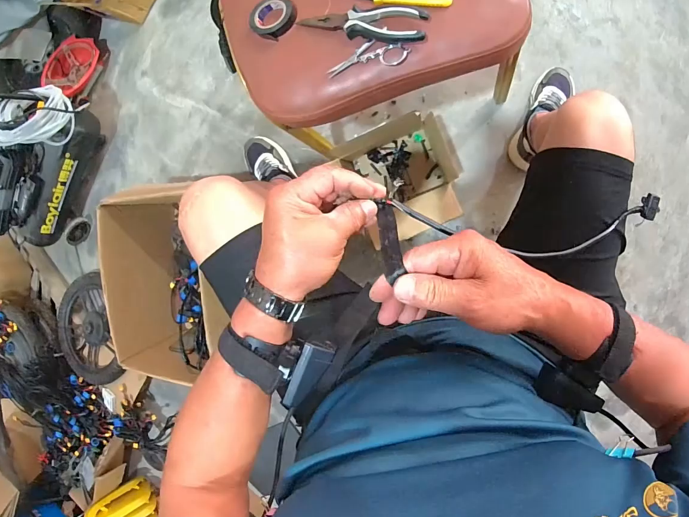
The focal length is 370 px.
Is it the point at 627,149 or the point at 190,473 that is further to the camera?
the point at 627,149

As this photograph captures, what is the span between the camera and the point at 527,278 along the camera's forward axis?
0.809 ft

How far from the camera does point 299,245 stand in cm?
28.2

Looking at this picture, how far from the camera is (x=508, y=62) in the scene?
568 millimetres

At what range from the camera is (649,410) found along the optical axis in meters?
0.22

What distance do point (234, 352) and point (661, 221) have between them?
100.4 centimetres

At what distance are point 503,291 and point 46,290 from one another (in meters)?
1.63

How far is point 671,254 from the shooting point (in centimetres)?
68.5

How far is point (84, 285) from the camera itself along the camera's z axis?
41.91 inches

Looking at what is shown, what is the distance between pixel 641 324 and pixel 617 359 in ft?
0.14

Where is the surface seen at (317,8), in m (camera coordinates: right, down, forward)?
(-0.041, -0.312, 0.386)

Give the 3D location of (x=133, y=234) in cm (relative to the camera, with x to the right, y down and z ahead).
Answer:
(-54.6, -6.5, 84.1)

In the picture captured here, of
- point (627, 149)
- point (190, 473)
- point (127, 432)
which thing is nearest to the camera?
point (190, 473)

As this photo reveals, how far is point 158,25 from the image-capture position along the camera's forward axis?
0.95 meters

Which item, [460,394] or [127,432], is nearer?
[460,394]

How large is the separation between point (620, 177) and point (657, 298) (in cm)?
68.7

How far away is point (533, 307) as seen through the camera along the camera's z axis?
243 mm

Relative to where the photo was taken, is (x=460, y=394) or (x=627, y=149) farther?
(x=627, y=149)

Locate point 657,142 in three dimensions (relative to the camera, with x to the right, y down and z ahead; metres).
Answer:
(0.792, -0.313, 0.660)

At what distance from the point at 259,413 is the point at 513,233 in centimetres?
36.3

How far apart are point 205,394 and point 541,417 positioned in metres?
0.28

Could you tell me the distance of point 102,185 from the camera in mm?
1111

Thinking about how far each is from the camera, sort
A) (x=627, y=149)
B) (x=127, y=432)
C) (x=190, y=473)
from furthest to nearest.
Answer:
(x=127, y=432) → (x=627, y=149) → (x=190, y=473)
